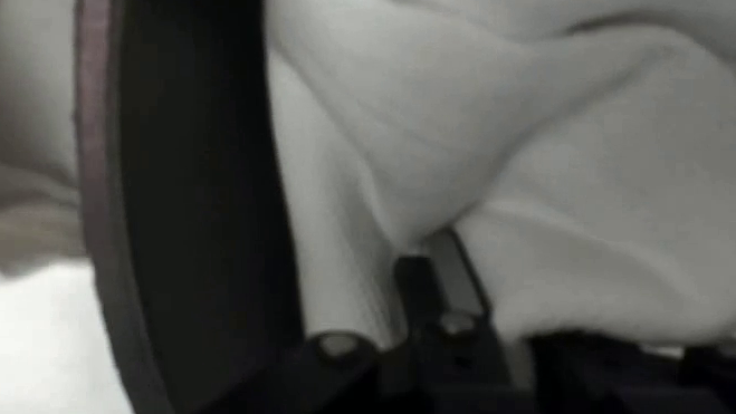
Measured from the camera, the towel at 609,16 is 13 centimeters away.
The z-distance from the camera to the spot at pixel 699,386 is 12 centimeters.
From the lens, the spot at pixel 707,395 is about 11 centimeters away.
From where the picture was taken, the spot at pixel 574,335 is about 13 centimeters away.
